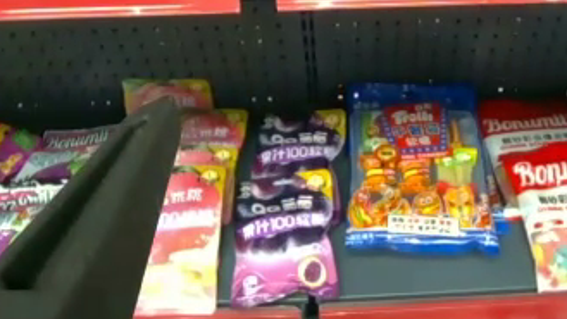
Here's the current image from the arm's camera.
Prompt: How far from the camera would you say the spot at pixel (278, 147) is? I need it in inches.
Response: about 27.3 inches

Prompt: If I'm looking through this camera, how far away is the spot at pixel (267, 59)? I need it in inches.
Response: about 27.8 inches

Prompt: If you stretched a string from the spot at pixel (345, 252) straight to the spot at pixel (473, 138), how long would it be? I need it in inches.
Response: about 8.2 inches

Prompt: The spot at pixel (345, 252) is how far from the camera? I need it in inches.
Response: about 23.8 inches

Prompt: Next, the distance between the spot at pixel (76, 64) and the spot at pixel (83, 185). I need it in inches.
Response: about 26.7 inches

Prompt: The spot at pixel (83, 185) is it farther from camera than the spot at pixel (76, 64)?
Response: no

